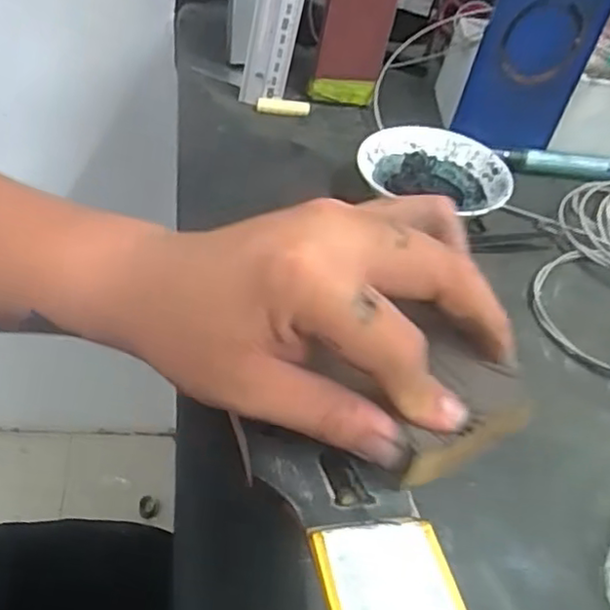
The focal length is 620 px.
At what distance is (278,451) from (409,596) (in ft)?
0.264

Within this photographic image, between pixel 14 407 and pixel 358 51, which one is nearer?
pixel 358 51

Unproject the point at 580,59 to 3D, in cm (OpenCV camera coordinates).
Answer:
(18.9, -16.6, 53.0)

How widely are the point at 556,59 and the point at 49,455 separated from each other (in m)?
0.979

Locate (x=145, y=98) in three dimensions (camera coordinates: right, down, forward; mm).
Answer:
(-203, -251, 816)

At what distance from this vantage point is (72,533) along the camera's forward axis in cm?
51.8

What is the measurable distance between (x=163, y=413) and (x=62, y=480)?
0.749ft

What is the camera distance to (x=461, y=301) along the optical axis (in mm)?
256

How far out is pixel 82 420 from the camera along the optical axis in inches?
43.47

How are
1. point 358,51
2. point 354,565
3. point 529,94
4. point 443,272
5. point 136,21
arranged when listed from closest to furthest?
point 354,565, point 443,272, point 529,94, point 358,51, point 136,21

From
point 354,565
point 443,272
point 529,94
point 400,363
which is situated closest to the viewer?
point 354,565

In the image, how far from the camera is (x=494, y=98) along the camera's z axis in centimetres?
55.2

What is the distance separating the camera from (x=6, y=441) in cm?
111.5

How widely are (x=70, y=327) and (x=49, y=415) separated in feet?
2.998

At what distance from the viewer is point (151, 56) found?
0.778 meters

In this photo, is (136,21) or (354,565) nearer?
(354,565)

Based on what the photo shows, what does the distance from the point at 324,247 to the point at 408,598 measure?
0.121 m

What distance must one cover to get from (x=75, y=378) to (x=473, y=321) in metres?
0.947

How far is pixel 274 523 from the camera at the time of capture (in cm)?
27.8

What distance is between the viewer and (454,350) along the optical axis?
0.879 ft

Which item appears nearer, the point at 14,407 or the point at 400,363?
the point at 400,363

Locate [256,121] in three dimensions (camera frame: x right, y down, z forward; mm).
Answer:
(-44, -147, 554)

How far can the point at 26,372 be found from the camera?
3.476 ft
